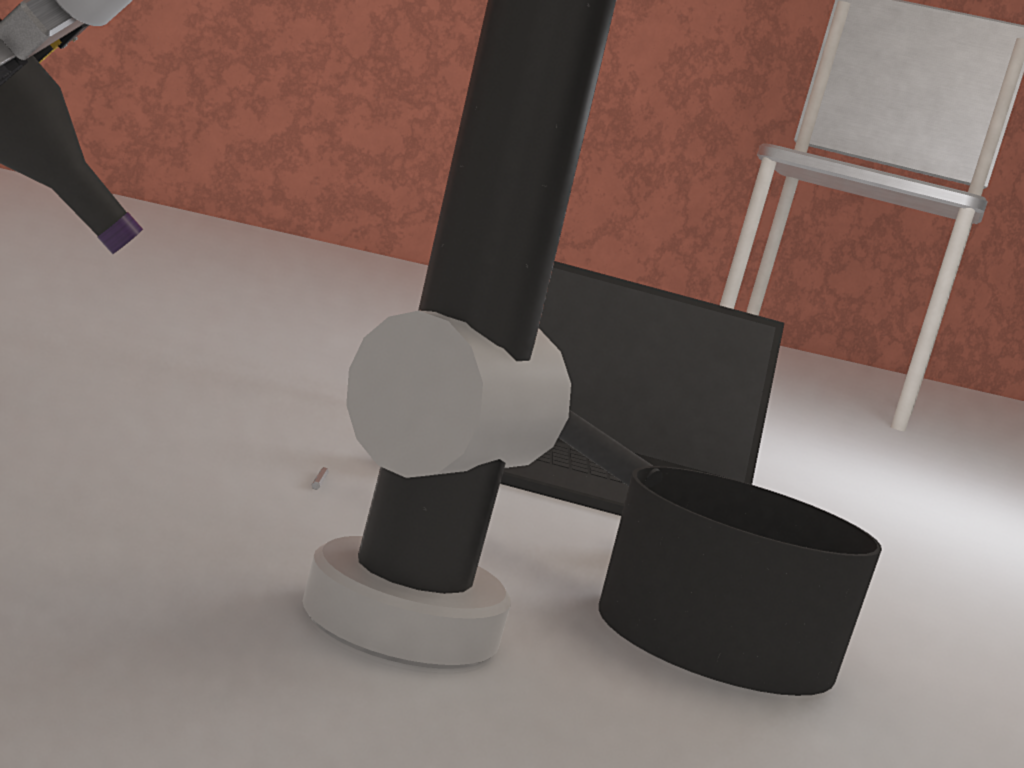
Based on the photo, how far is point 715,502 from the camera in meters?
0.95

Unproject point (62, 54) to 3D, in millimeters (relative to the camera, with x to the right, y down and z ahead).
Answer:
(-990, -726, 2874)

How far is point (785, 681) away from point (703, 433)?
23.63 inches

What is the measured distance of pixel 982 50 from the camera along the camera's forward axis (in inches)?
108.43

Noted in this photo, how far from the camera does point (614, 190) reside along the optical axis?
3.54m

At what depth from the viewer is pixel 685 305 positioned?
1.43 m

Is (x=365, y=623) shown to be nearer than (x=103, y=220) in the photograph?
Yes

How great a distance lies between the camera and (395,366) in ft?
2.28

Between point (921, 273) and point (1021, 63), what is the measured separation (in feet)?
4.58

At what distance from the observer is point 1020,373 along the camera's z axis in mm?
4353

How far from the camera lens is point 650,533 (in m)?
0.83

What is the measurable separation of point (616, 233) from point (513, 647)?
9.439 feet

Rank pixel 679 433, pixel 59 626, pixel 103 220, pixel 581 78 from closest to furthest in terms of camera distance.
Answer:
pixel 59 626 → pixel 581 78 → pixel 103 220 → pixel 679 433

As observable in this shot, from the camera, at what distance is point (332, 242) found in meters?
3.24

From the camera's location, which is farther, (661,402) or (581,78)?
(661,402)

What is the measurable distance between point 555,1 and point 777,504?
1.416ft

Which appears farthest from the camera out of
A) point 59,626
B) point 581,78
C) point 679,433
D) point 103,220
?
point 679,433

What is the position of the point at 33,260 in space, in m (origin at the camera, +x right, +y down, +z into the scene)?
(-0.631, -0.163, 1.719)

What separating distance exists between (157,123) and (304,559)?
7.824 ft

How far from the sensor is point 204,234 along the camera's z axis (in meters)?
2.64

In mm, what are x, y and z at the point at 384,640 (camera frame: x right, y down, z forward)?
(-68, 136, 692)

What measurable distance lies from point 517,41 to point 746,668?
0.40 meters
